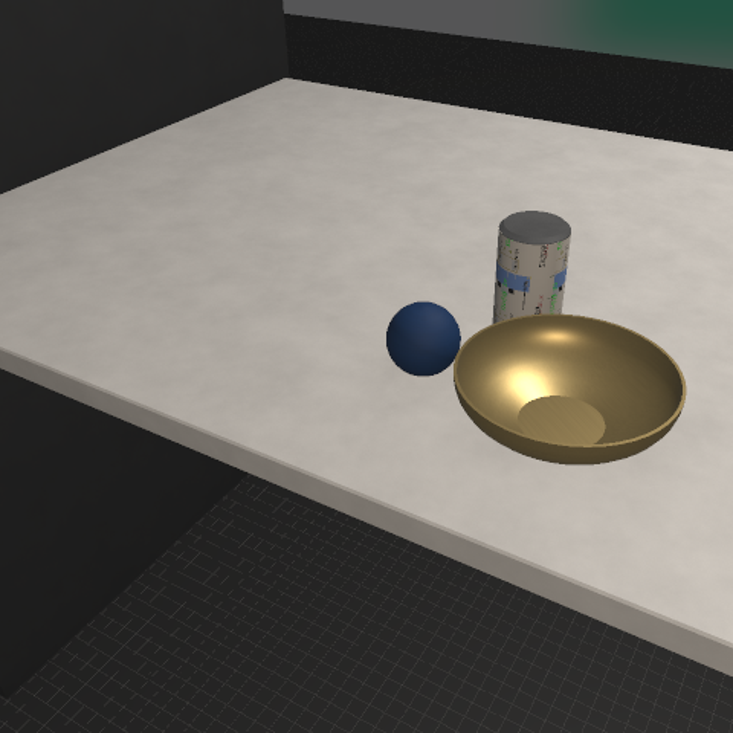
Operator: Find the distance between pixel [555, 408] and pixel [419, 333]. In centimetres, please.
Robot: 13.6
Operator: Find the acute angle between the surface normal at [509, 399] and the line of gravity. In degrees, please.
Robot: 23
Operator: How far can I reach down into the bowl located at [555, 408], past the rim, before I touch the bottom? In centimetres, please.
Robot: 5.1
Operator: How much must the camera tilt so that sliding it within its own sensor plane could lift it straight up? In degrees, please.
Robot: 35
